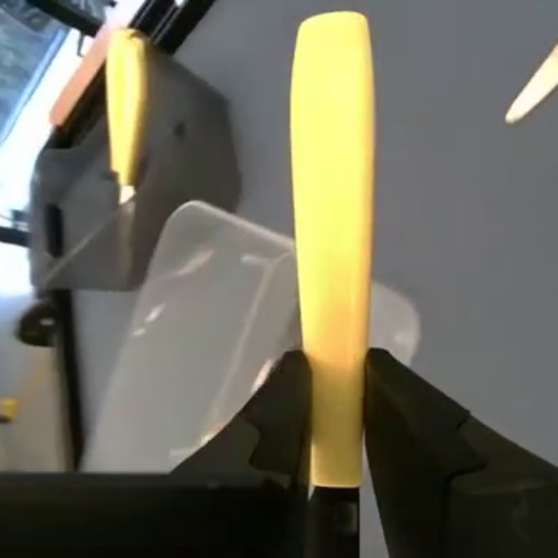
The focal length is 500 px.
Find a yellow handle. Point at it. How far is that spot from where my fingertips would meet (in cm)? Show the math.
Where the fingertips would meet: pixel (332, 372), depth: about 11.0 cm
Yellow handle: pixel (332, 123), depth: about 10.6 cm
Ahead = object depth - fingertip depth = 10.6 - 11.0 = -0.4 cm
Right of the fingertips: about 0.0 cm
Down from the fingertips: about -5.3 cm
Straight-line distance = sqrt(ahead^2 + right^2 + down^2) = sqrt((-0.4)^2 + 0.0^2 + (-5.3)^2) = 5.3 cm
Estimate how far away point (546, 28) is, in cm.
23.7
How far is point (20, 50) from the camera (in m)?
2.941
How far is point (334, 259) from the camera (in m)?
0.102
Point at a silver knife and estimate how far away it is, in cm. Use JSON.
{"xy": [535, 92], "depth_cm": 23.6}
